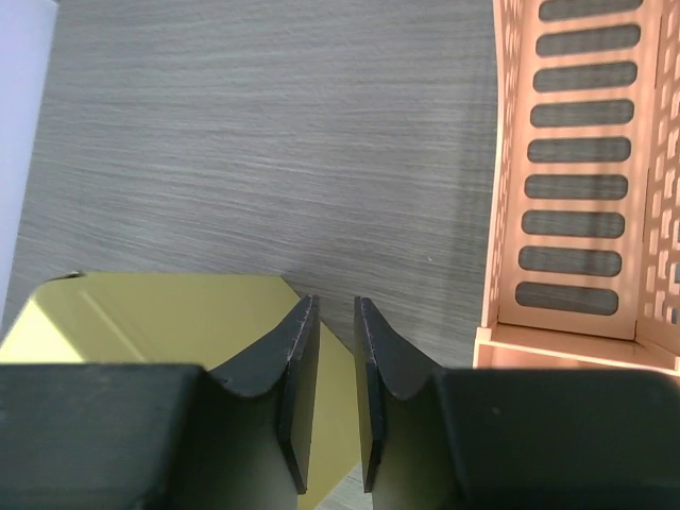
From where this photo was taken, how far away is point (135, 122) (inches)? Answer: That's 17.2in.
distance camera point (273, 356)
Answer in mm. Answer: I'd estimate 89mm.
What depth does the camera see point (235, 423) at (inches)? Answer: 1.9in or so.
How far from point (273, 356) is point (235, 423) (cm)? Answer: It's about 4.0cm.
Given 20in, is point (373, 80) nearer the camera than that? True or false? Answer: True.
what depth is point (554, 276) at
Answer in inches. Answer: Somewhere near 10.5in.
